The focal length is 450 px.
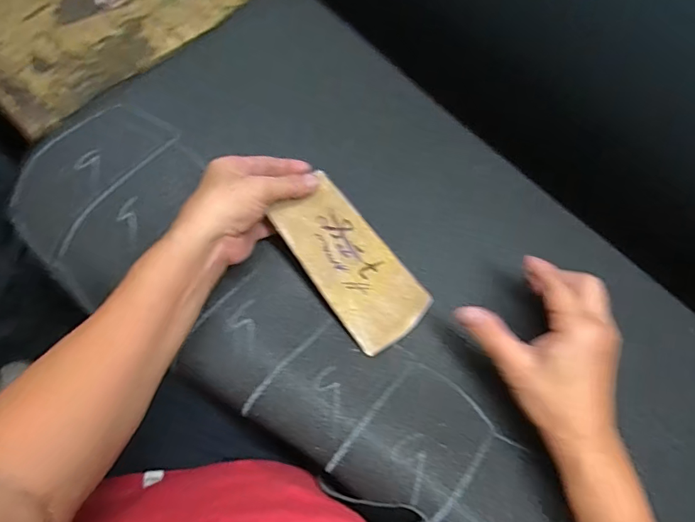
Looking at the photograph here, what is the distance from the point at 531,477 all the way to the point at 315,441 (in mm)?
160

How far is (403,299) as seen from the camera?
380 mm

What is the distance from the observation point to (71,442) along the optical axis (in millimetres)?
276

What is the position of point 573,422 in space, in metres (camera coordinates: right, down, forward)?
(0.142, 0.102, 0.285)

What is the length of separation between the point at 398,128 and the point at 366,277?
168 mm

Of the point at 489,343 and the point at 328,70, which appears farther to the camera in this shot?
the point at 328,70

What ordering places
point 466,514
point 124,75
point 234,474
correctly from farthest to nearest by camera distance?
point 124,75 > point 234,474 > point 466,514

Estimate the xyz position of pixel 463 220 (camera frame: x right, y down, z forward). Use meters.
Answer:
(0.107, -0.037, 0.417)

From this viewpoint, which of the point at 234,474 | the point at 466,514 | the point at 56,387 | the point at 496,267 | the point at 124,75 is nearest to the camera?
the point at 56,387

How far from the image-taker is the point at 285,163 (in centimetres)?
38.2

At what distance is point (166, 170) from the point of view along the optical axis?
0.408 metres

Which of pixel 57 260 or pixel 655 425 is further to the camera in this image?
pixel 57 260

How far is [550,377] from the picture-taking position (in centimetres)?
29.3

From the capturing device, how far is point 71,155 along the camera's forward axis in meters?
0.403

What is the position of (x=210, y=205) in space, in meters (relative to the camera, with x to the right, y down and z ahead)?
(-0.096, -0.039, 0.317)

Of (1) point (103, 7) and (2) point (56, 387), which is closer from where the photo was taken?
(2) point (56, 387)

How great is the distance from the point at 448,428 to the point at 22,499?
27.3 centimetres

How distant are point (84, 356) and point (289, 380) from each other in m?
0.140

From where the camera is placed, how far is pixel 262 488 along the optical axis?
329mm

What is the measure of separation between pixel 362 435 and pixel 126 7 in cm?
47.9

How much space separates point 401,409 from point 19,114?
0.438 m

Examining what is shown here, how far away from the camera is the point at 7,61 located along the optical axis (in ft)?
1.437

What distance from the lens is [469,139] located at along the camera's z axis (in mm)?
448
